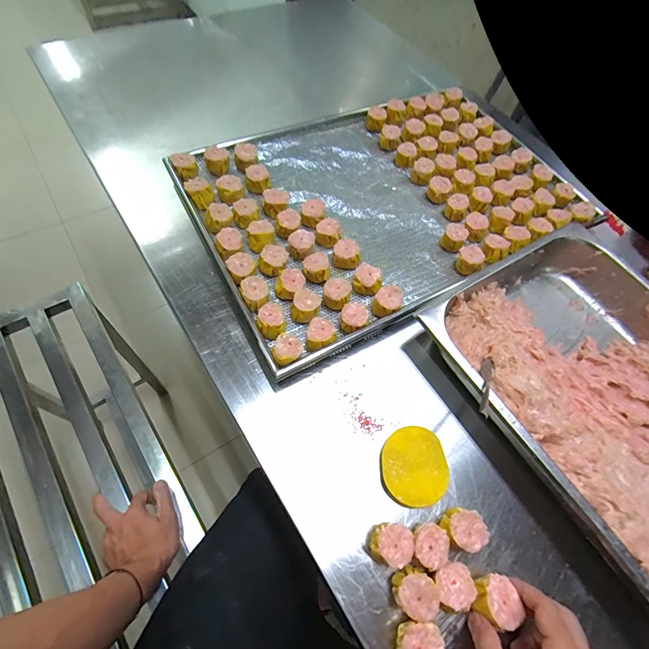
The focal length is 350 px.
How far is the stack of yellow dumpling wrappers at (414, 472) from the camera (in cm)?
39.9
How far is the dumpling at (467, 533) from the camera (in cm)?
36.5
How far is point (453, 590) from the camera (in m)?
0.325
